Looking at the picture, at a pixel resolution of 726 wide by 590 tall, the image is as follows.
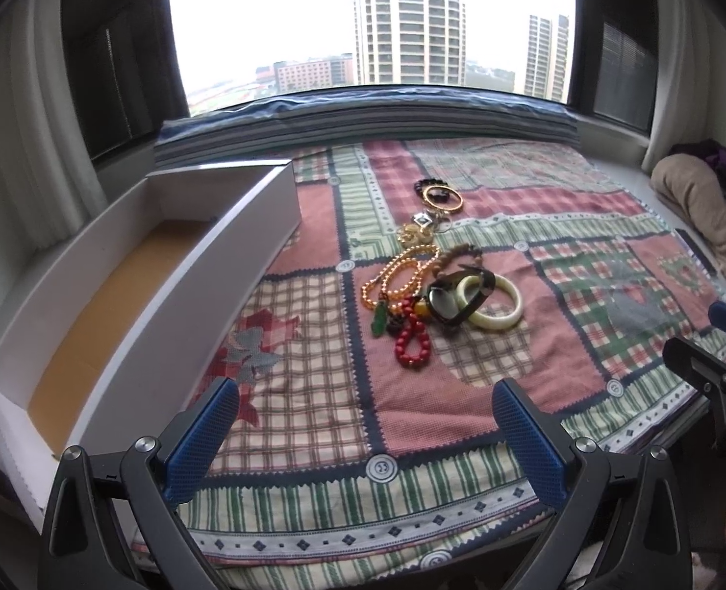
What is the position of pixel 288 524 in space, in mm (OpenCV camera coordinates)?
(-54, 167, 169)

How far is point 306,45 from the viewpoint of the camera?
60.9cm

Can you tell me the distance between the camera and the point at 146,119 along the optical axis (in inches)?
24.26

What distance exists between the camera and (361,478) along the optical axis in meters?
0.195

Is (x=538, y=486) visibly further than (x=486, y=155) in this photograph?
No

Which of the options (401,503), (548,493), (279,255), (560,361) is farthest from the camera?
(279,255)

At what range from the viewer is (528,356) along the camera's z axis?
0.871 feet

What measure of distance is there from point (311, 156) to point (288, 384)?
20.86 inches

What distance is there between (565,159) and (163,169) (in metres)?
1.062

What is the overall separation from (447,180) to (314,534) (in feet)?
1.848

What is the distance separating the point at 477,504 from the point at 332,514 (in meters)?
0.108

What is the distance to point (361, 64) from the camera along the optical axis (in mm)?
669

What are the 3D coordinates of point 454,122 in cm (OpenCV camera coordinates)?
(22.9, -43.4, 64.8)

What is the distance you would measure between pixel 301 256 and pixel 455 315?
20.8cm

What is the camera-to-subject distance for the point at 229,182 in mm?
399

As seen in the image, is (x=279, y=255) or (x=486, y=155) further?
(x=486, y=155)

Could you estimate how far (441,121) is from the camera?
64.7 cm

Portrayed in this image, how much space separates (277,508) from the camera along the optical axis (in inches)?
7.01

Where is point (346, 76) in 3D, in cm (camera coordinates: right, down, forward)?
(-4.7, -61.5, 69.0)

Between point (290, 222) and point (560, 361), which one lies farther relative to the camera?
point (290, 222)

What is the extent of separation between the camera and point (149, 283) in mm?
363

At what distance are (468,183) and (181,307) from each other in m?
0.502

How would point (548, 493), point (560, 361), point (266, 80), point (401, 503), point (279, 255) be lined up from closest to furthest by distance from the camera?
point (548, 493), point (401, 503), point (560, 361), point (279, 255), point (266, 80)
